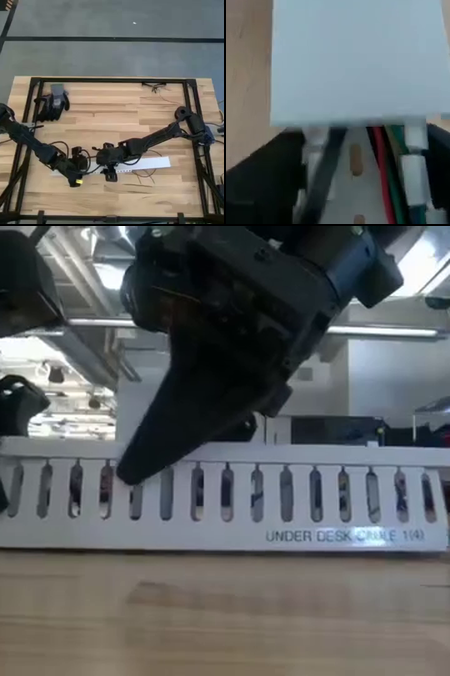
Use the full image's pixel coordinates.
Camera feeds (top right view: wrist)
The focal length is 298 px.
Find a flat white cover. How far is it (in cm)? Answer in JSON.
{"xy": [355, 22], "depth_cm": 8.4}
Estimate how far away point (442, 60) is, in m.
0.081
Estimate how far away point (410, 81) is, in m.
0.079
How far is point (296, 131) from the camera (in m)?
0.098
